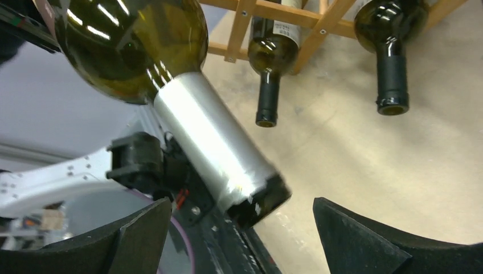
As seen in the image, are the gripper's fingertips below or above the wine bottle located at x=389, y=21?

below

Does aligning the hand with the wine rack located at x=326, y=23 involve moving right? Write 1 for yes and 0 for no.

1

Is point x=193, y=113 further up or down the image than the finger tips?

up

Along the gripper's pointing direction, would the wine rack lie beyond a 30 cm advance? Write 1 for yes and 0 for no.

0

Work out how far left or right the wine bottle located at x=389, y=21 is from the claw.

15.7 cm to the right

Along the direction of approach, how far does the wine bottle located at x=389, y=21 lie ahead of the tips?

18.9 cm

